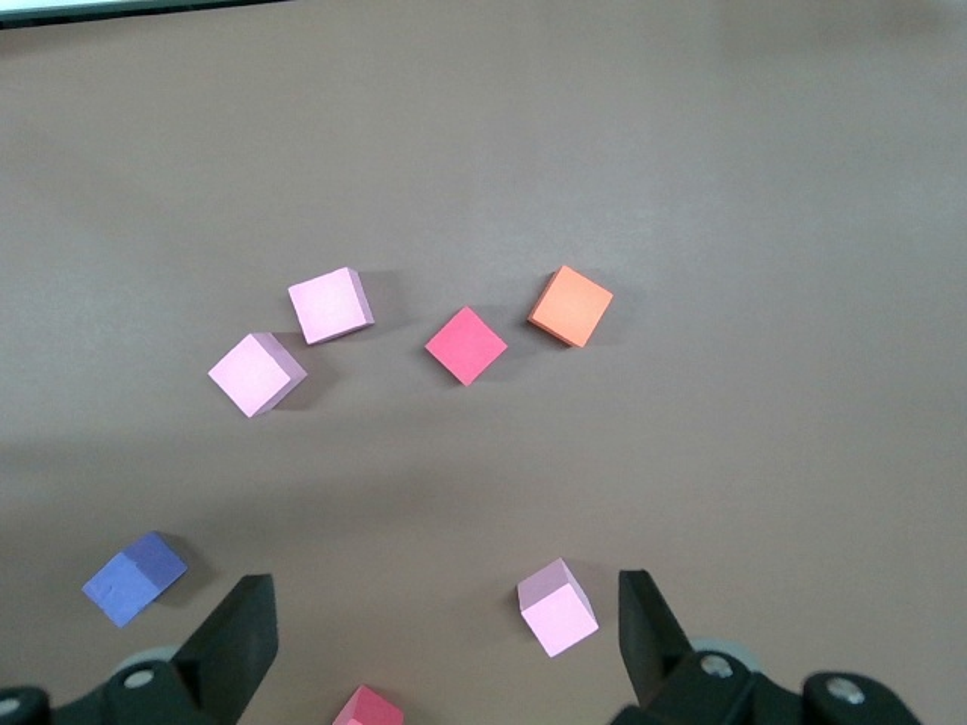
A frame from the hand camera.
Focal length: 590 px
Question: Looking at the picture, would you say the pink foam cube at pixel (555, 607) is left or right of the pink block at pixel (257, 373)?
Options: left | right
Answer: right

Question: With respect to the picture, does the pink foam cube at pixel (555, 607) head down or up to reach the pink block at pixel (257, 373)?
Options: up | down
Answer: up

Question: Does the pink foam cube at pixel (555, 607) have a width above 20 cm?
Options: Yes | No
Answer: No

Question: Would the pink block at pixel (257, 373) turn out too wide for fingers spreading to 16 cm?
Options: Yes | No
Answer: No

